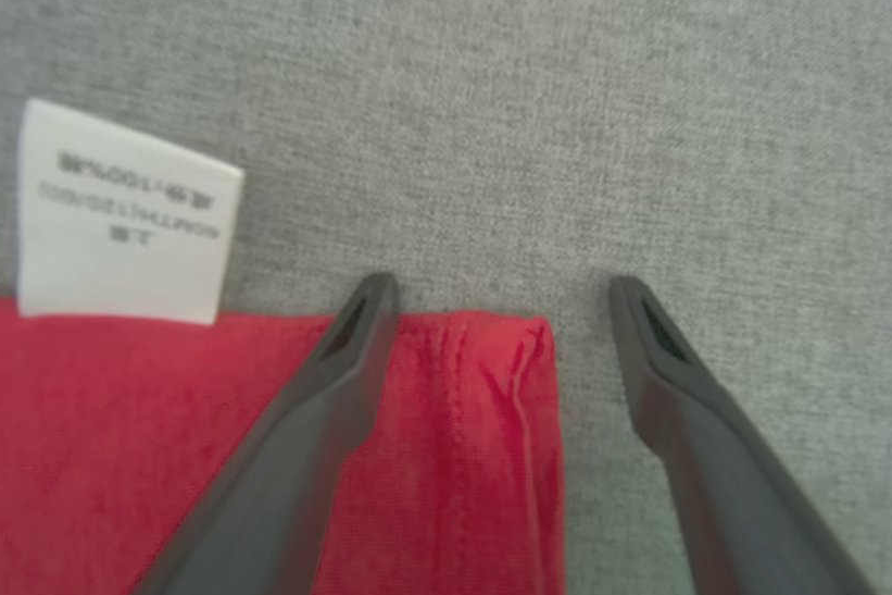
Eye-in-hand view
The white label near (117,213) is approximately 29 mm in width.
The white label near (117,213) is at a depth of 72 mm.
